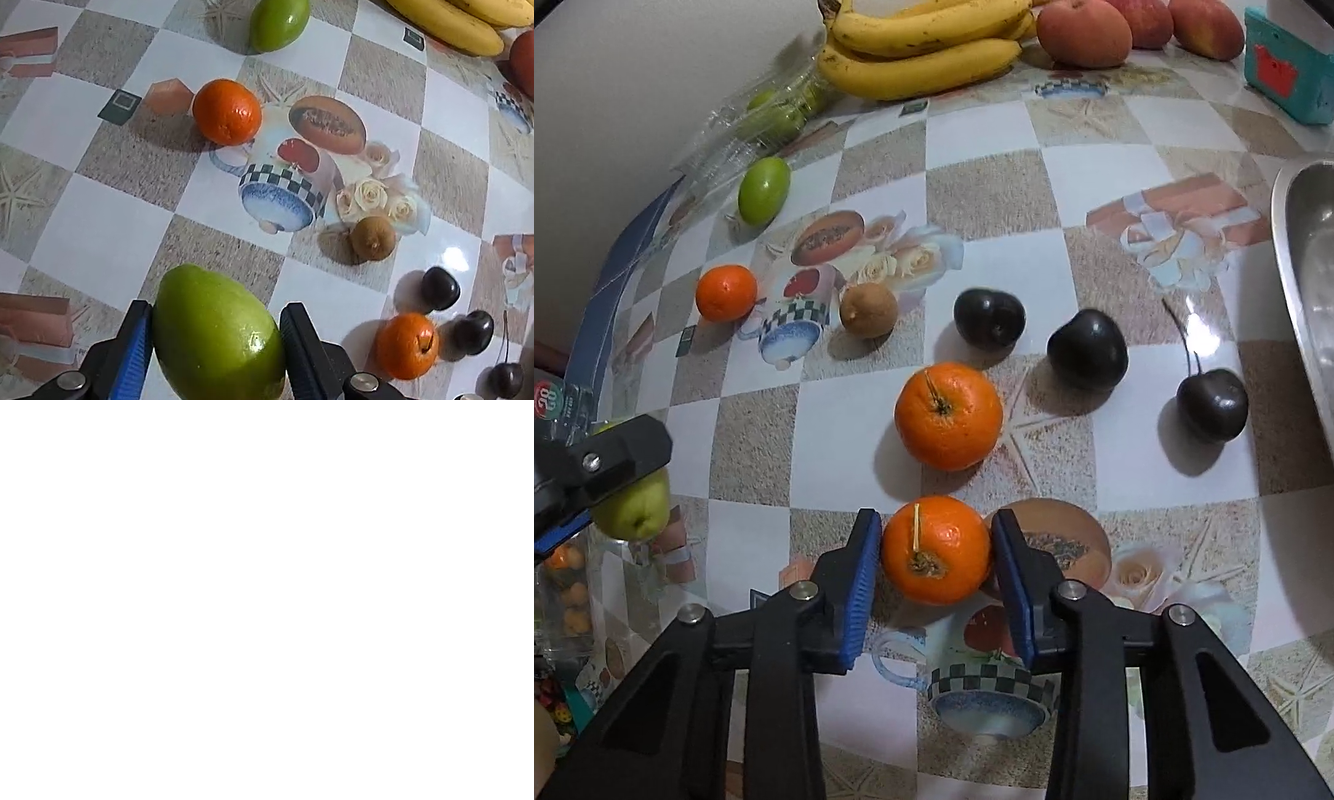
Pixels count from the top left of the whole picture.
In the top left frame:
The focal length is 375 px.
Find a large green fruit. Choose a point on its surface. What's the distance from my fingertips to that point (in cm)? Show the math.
Where the fingertips would meet: pixel (211, 309), depth ≈ 13.1 cm
Large green fruit: pixel (217, 340), depth ≈ 9.5 cm
Forward = object depth − fingertip depth = 9.5 − 13.1 = -3.6 cm
Right of the fingertips ≈ 0.2 cm
Down from the fingertips ≈ 0.0 cm
Total distance = √(forward² + right² + down²) = √((-3.6)² + 0.2² + 0.0²) = 3.6 cm
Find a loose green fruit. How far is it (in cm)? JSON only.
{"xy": [278, 19], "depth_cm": 21.9}
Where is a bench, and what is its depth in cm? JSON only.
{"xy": [109, 222], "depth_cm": 20.7}
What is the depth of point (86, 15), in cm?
25.0
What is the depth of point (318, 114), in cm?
23.3
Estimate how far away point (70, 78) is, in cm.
23.5
